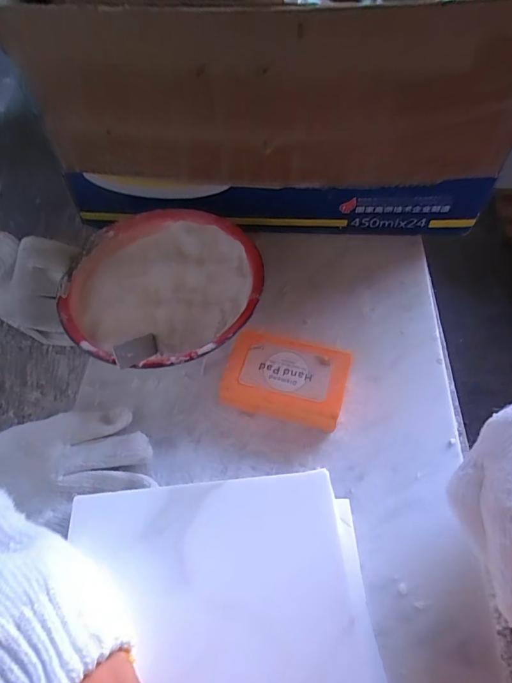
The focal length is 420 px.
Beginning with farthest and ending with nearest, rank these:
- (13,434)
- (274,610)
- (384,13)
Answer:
(13,434), (384,13), (274,610)

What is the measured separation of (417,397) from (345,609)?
178 millimetres

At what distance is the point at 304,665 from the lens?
0.666ft

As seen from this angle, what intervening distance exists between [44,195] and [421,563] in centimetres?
53.4

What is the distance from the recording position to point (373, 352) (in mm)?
366

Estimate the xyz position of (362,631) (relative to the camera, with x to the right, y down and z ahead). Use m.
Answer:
(0.054, 0.147, 0.214)

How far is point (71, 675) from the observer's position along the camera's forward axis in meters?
0.168

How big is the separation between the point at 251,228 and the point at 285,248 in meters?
0.042

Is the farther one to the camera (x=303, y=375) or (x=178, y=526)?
(x=303, y=375)

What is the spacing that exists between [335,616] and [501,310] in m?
1.220

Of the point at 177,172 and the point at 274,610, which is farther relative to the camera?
the point at 177,172

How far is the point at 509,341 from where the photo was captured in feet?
3.874

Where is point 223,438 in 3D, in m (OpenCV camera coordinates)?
(-0.025, 0.075, 0.329)

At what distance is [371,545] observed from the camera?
0.936ft

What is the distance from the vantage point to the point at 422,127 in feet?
1.066

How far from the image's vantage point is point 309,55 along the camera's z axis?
1.031ft

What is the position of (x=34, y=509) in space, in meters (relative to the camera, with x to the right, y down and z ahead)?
(-0.154, 0.117, 0.295)

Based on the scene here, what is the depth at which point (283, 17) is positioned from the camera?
0.286 m

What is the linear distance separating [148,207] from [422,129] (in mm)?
260

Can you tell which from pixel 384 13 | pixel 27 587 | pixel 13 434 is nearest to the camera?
pixel 27 587

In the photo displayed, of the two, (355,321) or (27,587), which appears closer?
(27,587)

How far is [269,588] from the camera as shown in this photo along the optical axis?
0.725 ft

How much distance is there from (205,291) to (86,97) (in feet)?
0.579
